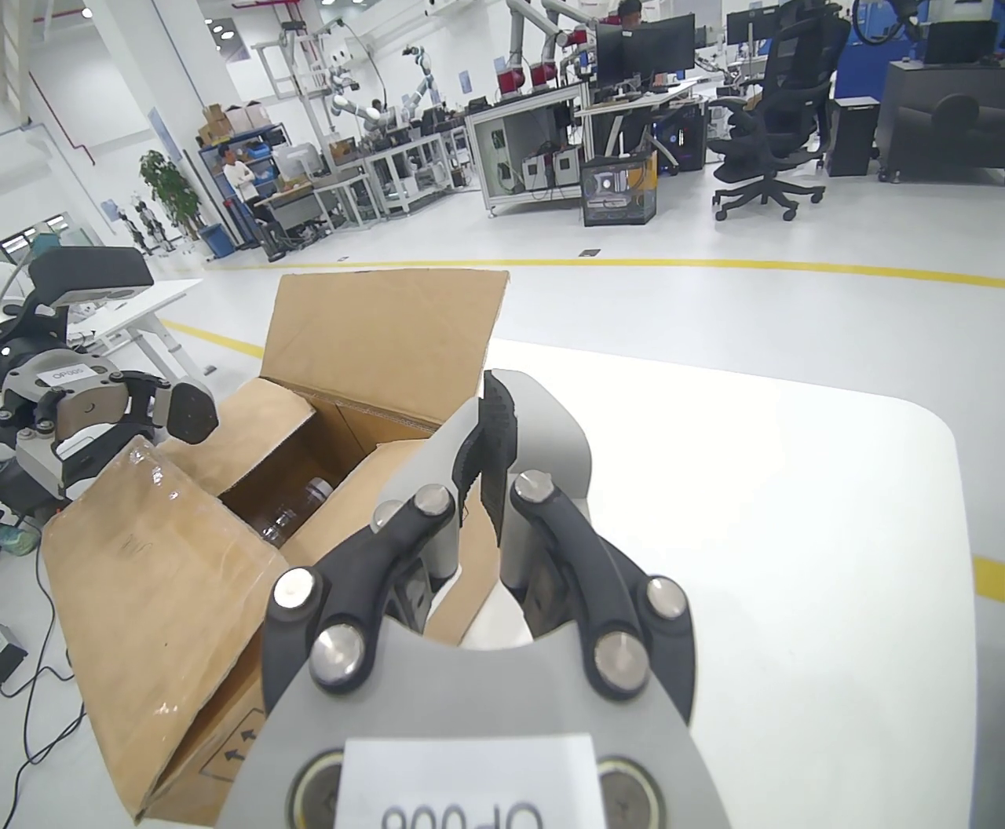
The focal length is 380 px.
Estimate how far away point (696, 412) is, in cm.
41.2
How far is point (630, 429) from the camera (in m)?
0.419
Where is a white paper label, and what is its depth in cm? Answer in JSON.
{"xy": [518, 781], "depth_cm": 4.1}
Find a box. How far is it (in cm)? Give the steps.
Position in the image: (619, 188)
Opposite edges: (583, 190), (656, 188)
Size in the image = sqrt((656 - 583)^2 + (190 - 188)^2) = 73 px
Physical size: about 45.0 cm
Depth = focal length * physical size / size in the image = 380 * 45.0 / 73 = 234.2 cm
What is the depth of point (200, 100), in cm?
389.4
